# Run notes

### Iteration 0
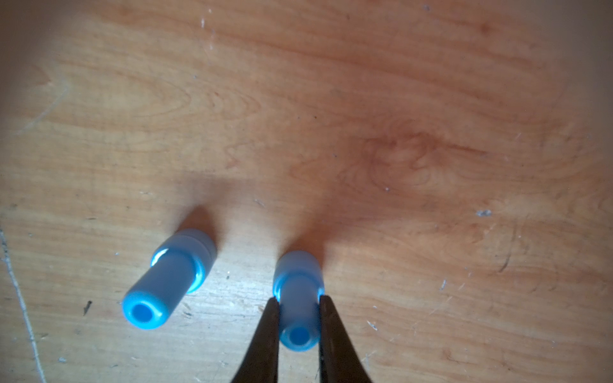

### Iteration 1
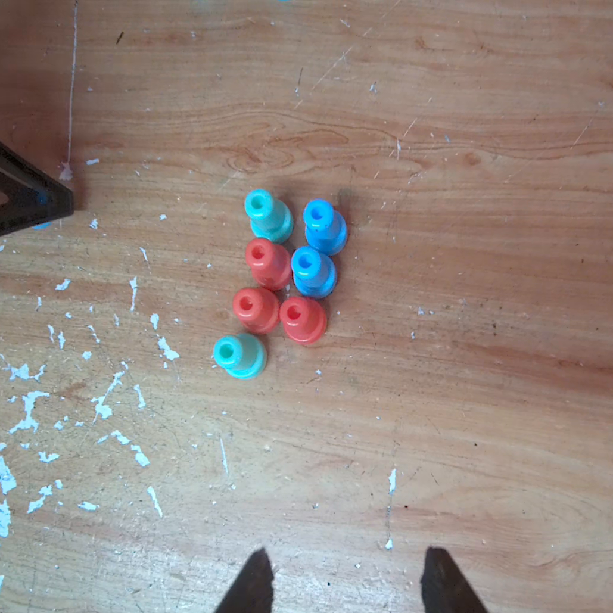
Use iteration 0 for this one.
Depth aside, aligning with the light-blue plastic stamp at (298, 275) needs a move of 0.002 meters to the left and 0.009 meters up.
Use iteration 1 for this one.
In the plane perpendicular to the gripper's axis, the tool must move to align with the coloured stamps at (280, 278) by 0.044 meters to the left and 0.014 meters up.
